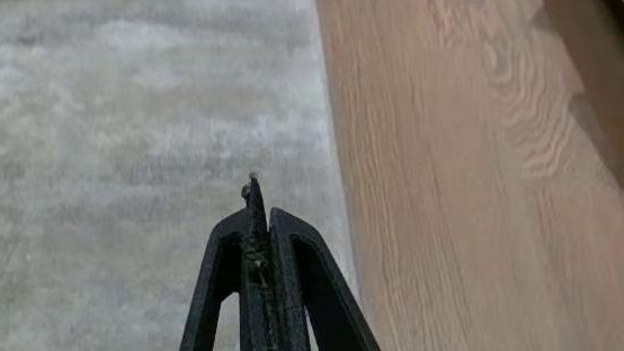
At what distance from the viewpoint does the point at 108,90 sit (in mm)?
1143

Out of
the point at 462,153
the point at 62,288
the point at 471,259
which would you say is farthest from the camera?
the point at 462,153

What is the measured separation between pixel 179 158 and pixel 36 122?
22.8 cm

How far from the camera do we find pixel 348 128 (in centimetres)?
115.7

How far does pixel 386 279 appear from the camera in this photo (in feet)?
3.165

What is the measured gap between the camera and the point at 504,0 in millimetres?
1446

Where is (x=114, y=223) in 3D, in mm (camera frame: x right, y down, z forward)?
(-264, 62, 961)

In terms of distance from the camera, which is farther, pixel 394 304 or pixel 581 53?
pixel 581 53

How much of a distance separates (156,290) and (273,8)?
0.638m

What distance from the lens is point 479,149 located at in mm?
1160

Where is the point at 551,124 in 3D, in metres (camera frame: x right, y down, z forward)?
(0.364, -0.075, 1.217)

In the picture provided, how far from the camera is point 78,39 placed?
122.3cm

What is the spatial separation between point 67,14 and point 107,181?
0.410 metres

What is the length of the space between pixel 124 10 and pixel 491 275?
0.761 m

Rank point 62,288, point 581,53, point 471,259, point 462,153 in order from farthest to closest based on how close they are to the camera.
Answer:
point 581,53, point 462,153, point 471,259, point 62,288

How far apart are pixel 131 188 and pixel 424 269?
16.19 inches

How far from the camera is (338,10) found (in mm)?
1368

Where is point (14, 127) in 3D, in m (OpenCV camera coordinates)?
(-0.443, -0.074, 1.062)

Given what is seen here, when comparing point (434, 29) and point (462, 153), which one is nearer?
point (462, 153)

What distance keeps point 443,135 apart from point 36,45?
0.670 metres

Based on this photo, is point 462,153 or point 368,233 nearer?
point 368,233

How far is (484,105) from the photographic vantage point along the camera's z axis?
4.048ft

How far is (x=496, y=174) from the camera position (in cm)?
112.5
